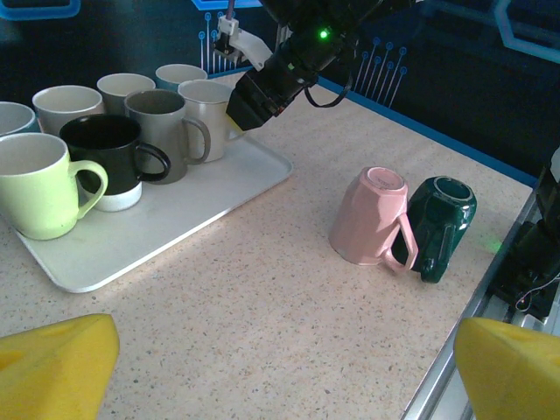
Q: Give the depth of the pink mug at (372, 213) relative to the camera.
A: 15.6 inches
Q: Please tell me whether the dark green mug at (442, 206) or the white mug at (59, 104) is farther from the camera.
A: The white mug
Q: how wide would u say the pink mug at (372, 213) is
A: 3.5 inches
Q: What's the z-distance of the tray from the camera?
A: 16.0 inches
